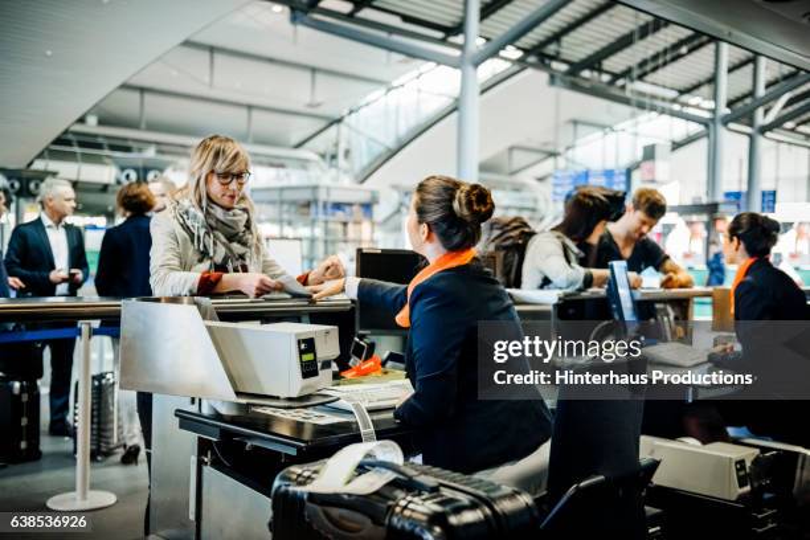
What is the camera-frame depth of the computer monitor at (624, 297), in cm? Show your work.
Edge pixels: (614, 261), (629, 333)
Actual size across the view ≈ 33.3 cm
Size in pixels = √((629 - 614)² + (333 - 261)²) = 74 px
Focal length ≈ 760 px
Distance from the camera = focal length · actual size / size in pixels = 760 · 33.3 / 74 = 342.0 cm
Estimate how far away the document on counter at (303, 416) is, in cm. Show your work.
Edge pixels: (254, 407), (351, 421)
Actual size across the view ≈ 25.9 cm
Size in pixels = √((351 - 254)² + (421 - 407)²) = 98 px
Distance from the camera = focal length · actual size / size in pixels = 760 · 25.9 / 98 = 200.9 cm
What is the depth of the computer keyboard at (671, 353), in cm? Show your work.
Edge pixels: (642, 349), (707, 359)
Actual size across the view ≈ 29.0 cm
Size in pixels = √((707 - 642)² + (359 - 349)²) = 66 px
Distance from the camera = focal length · actual size / size in pixels = 760 · 29.0 / 66 = 333.9 cm
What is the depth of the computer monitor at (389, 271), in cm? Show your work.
Edge pixels: (393, 248), (393, 332)
Actual size across the view ≈ 32.5 cm
Size in pixels = 332 - 248 = 84 px
Distance from the camera = focal length · actual size / size in pixels = 760 · 32.5 / 84 = 294.0 cm
